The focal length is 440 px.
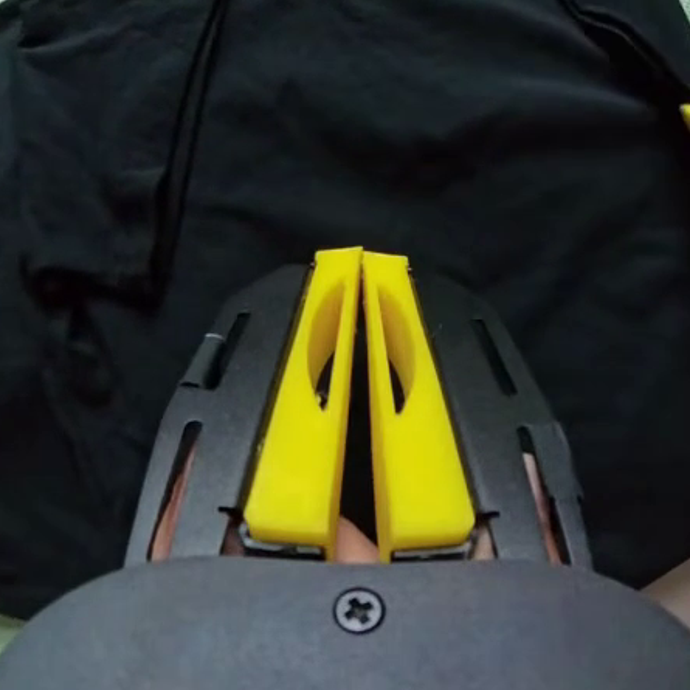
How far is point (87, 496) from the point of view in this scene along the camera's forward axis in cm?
21.9

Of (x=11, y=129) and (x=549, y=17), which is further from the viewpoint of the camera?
(x=549, y=17)

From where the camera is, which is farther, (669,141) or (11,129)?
(669,141)

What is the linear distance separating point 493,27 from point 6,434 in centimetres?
42.6

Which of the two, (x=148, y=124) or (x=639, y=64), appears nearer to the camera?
(x=148, y=124)

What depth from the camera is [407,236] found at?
0.233 meters

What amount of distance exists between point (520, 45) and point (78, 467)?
0.404 m

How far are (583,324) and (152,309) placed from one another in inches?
9.81

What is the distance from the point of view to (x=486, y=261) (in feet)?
0.795

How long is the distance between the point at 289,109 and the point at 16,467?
26.9 centimetres

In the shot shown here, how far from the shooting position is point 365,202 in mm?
231

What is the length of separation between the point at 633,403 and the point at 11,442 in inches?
15.05

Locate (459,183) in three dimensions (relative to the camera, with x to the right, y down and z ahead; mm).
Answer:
(69, -96, 243)

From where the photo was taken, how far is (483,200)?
244 millimetres

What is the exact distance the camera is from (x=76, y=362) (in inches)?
8.30

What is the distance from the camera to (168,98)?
0.676 feet

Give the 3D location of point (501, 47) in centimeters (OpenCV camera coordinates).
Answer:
(11.3, -21.2, 25.2)

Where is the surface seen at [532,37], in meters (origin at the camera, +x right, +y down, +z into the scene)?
(0.141, -0.226, 0.253)

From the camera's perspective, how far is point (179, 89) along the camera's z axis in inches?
8.11

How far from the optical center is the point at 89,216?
20.7cm

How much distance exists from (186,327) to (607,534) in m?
0.290
